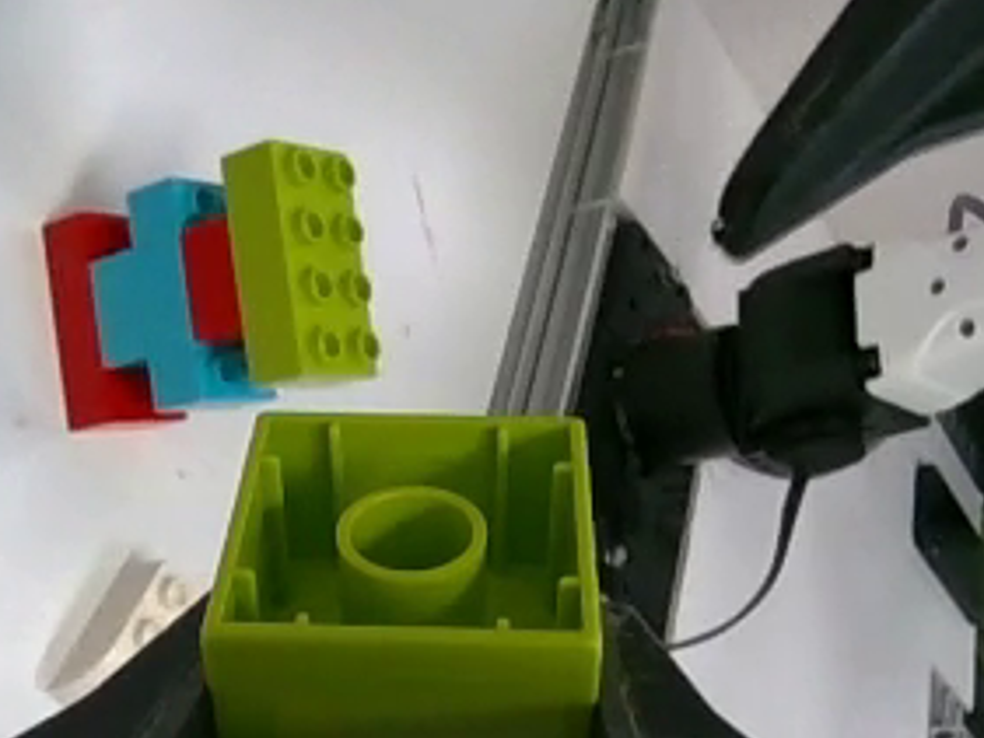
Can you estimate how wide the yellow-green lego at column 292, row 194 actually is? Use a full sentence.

The physical width of the yellow-green lego at column 292, row 194 comes out to 0.035m.

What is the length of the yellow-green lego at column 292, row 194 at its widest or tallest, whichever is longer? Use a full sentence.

Tip to tip, the yellow-green lego at column 292, row 194 measures about 0.063m.

